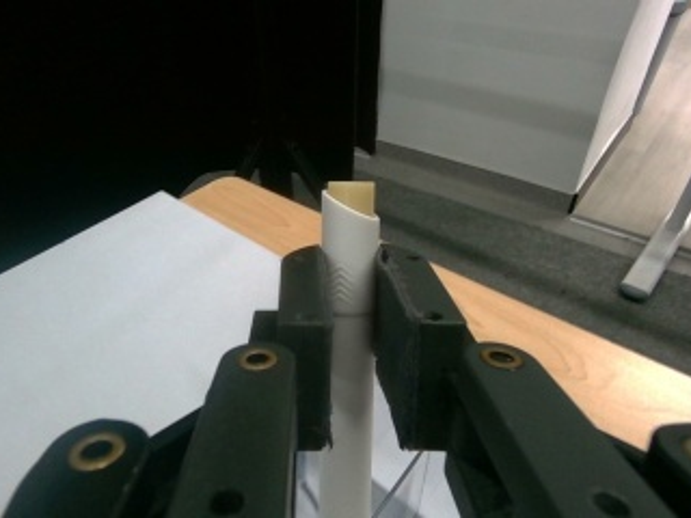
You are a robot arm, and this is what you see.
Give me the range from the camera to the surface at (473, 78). 64.3 in
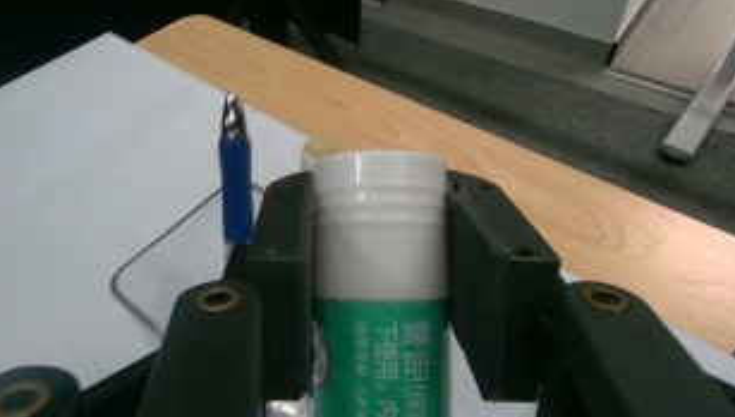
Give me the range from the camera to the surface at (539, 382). 3.1 in
